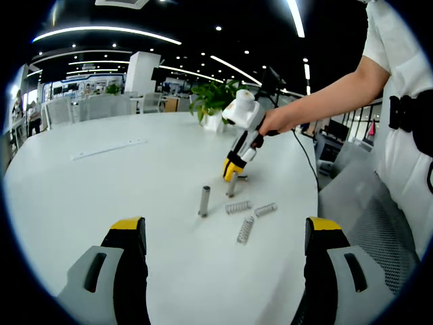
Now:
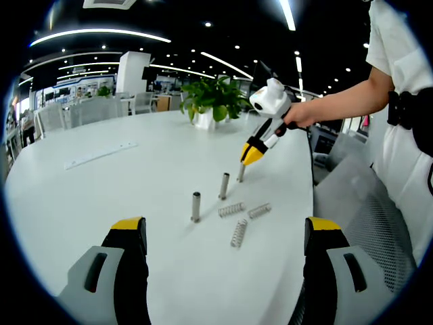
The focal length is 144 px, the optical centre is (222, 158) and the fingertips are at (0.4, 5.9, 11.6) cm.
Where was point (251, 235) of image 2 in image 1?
[256, 232]
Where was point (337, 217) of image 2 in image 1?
[342, 219]
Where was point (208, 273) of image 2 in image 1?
[213, 268]
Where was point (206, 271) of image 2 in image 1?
[210, 266]
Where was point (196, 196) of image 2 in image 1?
[206, 190]
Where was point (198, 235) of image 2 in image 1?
[204, 231]
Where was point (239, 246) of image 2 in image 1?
[245, 241]
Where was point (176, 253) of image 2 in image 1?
[181, 247]
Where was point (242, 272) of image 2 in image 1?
[247, 268]
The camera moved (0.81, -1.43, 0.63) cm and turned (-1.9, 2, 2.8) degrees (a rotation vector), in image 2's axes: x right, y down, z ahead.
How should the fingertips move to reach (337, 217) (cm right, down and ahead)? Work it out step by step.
Same point in image 1: (342, 219)
Lens distortion: large, but it mostly cancels out here
Corrected for the turn = (342, 219) rotated by (1.9, -2, -2.8) degrees = (335, 206)
Disparity in y = 206 - 217 = -11 px
Pixels from centre = 206 - 158 = 48 px
Depth = (focal length * move down - pixels from centre * move ahead) / disparity = (144 * (-1.43) - 48 * 0.63) / (-11) = (-205.92 - 30.24) / (-11) = -236.16 / (-11) = 21.5 cm
Right of the camera: about 25.1 cm
Down from the camera: about 12.8 cm
From the fingertips = (right, down, depth) - fingertips = (25.1, 12.8, 21.5) - (0.4, 5.9, 11.6) = (24.7, 6.9, 9.9) cm
Would the fingertips close on that exact spot? no
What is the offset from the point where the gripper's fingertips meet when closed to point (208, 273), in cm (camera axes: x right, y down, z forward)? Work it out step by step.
Same point in image 1: (213, 268)
Lens distortion: too large to triangulate
Depth by eye: about 14.2 cm
Right of the camera: about -1.8 cm
Down from the camera: about 14.9 cm
From the fingertips = (right, down, depth) - fingertips = (-1.8, 14.9, 14.2) - (0.4, 5.9, 11.6) = (-2.2, 9.0, 2.6) cm
Would the fingertips close on that exact spot? no
